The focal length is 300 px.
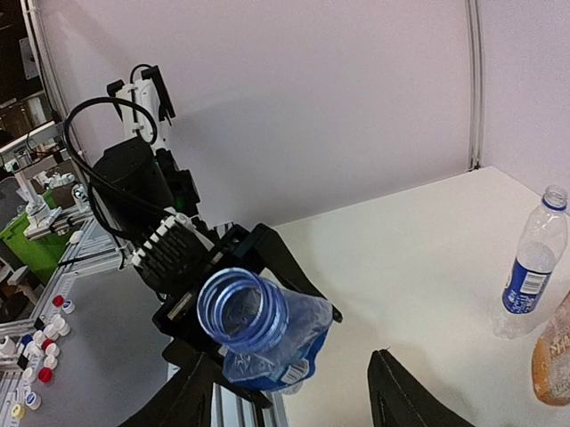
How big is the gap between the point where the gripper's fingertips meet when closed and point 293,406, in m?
0.32

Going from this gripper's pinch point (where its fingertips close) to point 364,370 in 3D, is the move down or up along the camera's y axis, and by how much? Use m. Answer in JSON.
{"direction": "down", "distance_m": 0.161}

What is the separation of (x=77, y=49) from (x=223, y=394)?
70.5 centimetres

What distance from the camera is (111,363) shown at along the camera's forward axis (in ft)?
1.42

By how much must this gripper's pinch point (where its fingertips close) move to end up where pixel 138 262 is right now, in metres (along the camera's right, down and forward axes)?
(-0.075, -0.027, 0.046)

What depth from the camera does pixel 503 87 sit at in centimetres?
59.0

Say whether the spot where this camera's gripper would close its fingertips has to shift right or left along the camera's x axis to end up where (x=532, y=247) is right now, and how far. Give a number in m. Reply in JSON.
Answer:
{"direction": "right", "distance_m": 0.270}

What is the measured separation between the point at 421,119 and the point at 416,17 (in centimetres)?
26.5

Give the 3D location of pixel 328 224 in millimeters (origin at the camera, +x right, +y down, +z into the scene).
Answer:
(92, 28, 669)

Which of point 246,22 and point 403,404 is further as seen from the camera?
point 246,22

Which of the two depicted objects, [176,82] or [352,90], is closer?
[176,82]

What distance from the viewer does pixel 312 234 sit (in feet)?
2.13

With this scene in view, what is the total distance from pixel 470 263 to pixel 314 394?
35.1 cm

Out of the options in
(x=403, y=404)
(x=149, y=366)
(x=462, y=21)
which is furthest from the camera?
(x=462, y=21)

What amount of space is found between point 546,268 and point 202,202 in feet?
2.23

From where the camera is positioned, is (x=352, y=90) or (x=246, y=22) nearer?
(x=246, y=22)

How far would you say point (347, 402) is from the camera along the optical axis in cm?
32.8

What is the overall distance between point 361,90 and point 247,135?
28.1cm

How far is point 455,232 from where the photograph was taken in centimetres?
55.1

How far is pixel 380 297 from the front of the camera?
1.524 ft

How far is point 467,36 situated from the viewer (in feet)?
2.00

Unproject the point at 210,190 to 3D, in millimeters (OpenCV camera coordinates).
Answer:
(-178, -50, 700)

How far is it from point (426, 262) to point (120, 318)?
0.60 m

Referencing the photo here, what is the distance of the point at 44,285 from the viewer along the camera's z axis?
1135mm

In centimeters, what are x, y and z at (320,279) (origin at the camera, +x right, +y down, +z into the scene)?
(6.0, 12.0, 53.0)

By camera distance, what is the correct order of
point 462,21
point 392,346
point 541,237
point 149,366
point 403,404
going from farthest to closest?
point 462,21 → point 149,366 → point 392,346 → point 541,237 → point 403,404

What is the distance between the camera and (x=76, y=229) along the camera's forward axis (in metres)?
1.02
